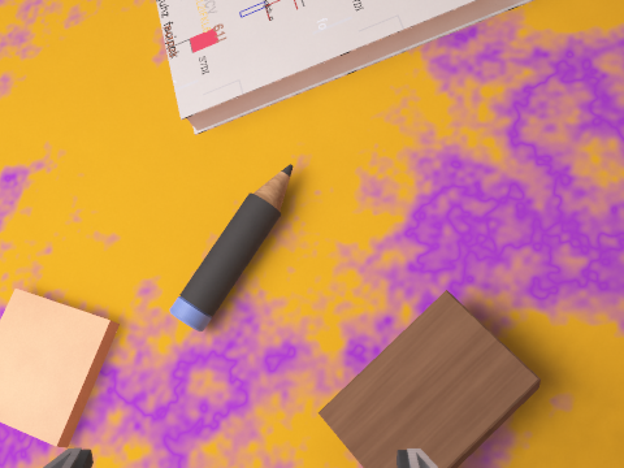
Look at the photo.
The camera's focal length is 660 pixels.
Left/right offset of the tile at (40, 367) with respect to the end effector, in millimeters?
120 left
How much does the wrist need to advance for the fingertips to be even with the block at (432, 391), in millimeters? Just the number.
87
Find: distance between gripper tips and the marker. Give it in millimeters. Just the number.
161
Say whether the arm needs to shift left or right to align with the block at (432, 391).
right
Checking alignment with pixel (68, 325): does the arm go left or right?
left
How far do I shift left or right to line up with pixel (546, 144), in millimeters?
123 right
